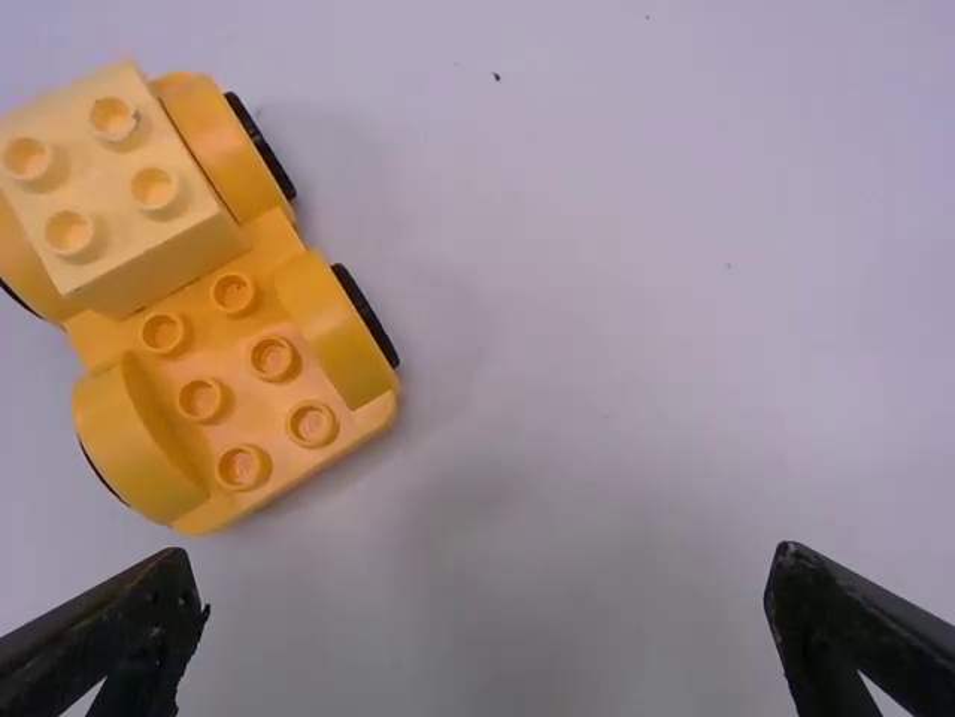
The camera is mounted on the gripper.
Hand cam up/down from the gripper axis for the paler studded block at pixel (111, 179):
Up
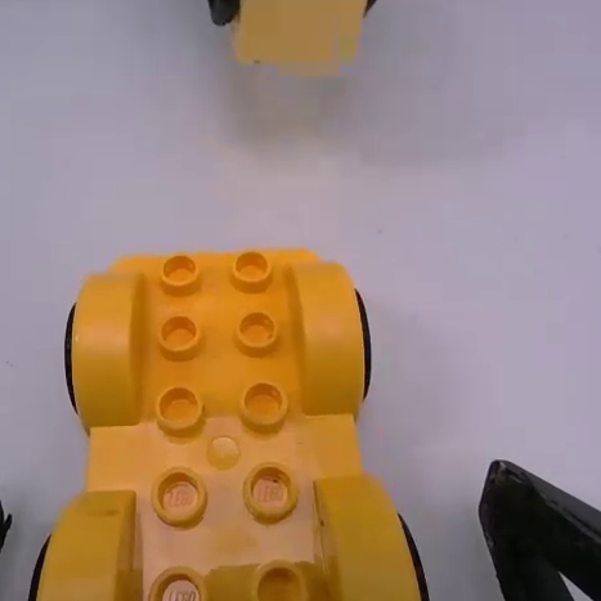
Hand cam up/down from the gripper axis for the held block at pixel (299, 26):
Up
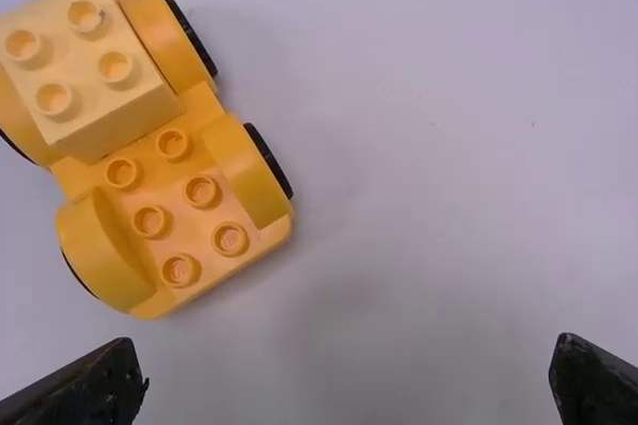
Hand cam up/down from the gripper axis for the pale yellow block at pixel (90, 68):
Up
